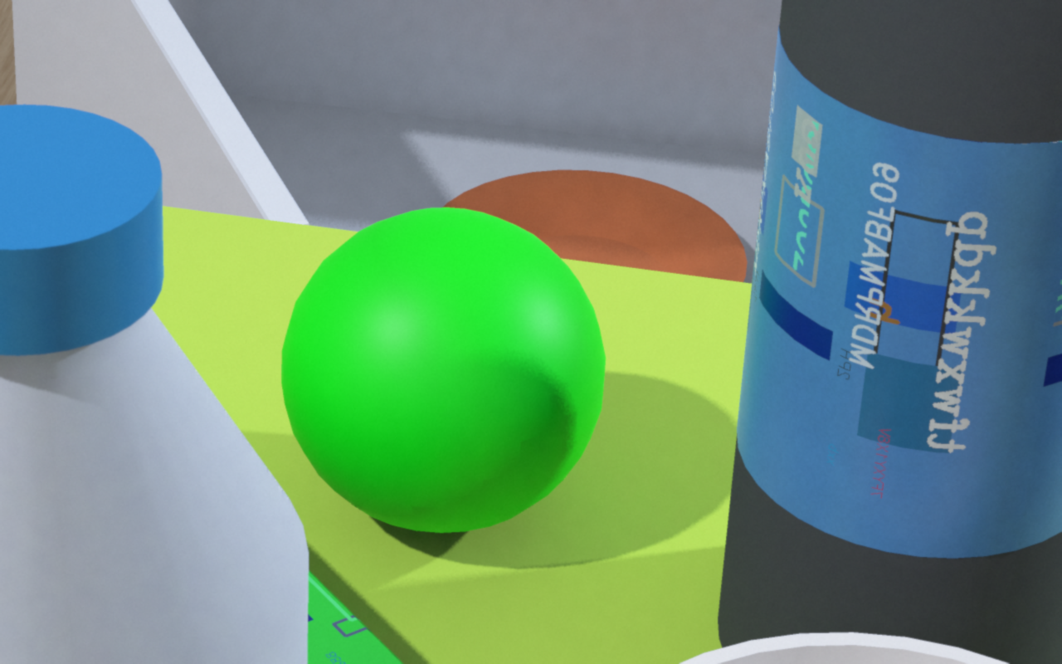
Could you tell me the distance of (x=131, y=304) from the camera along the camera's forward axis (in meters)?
0.34

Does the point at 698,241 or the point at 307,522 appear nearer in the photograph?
the point at 307,522

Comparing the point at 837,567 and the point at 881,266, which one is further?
the point at 837,567

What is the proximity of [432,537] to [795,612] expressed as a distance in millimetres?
78

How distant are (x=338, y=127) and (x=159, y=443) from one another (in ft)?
4.74

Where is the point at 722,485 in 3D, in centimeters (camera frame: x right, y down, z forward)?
(3.5, 2.8, 58.1)

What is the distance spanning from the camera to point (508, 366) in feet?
1.74

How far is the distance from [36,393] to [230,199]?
0.82 metres

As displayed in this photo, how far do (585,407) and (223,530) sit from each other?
0.656 ft

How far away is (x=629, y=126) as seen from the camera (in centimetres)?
178.2

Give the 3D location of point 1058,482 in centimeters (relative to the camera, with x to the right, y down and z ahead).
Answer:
(8.3, 2.4, 49.9)

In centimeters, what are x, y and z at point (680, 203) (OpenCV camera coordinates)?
(8.0, -6.8, 169.1)

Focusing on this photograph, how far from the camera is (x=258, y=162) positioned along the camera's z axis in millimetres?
1144

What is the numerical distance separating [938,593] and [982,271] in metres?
0.06

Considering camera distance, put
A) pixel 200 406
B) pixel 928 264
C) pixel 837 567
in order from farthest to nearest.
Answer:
pixel 837 567 > pixel 928 264 > pixel 200 406

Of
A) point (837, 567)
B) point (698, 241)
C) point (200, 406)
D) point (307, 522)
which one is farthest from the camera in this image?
point (698, 241)

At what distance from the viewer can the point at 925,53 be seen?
0.45m

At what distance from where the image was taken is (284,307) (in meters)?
0.62

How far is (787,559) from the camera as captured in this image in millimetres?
512

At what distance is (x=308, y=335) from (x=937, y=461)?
0.12 metres

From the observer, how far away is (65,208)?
33.1 cm

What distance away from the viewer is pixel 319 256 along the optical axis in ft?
2.10

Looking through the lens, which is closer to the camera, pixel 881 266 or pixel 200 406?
pixel 200 406
